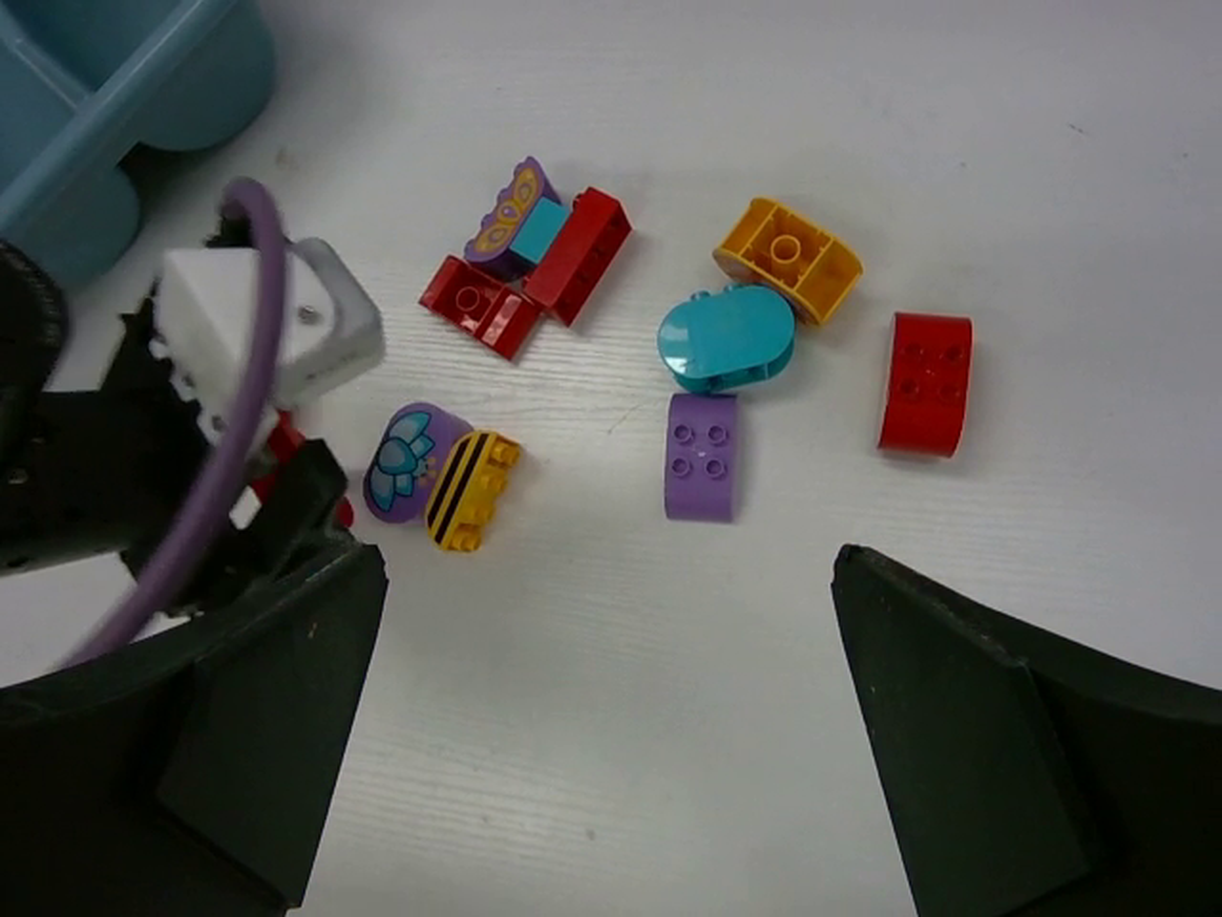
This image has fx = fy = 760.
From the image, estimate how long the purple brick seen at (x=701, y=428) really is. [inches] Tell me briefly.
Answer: Roughly 2.3 in.
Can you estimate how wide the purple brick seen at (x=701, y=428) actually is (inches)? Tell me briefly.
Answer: Just about 1.3 in.
